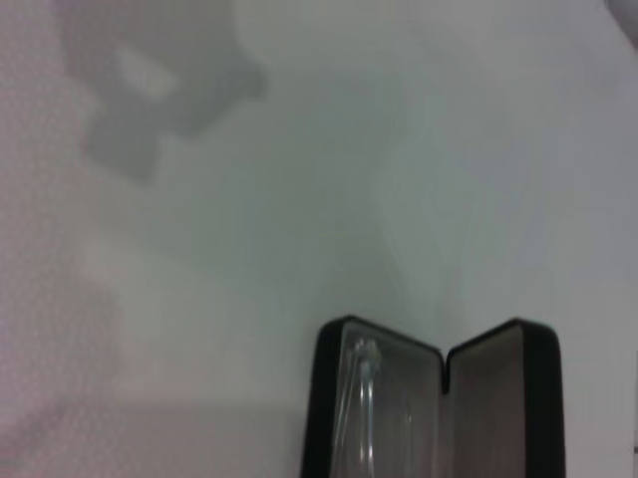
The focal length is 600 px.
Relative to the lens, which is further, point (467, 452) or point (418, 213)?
point (418, 213)

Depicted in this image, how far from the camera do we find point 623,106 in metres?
0.58

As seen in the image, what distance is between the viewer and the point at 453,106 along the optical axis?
37.7cm

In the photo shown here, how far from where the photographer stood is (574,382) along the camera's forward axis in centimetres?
39.2

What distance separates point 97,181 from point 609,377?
37.1cm

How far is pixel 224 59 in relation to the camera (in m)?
0.26

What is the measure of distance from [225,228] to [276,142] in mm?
52

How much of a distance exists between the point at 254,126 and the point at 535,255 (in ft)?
0.73

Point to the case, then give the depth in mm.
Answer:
[513, 398], 219 mm

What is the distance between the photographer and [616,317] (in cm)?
45.9

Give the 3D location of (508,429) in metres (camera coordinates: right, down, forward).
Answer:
(0.065, 0.067, 0.217)

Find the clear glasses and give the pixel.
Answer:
[365,402]

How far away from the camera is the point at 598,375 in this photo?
418mm

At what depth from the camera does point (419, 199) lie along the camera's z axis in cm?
32.7

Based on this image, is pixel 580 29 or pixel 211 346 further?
pixel 580 29

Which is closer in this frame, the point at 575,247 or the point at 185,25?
the point at 185,25

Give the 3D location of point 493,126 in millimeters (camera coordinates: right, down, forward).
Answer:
(112, -76, 405)

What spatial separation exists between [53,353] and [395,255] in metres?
0.17

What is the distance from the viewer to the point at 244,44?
10.79 inches
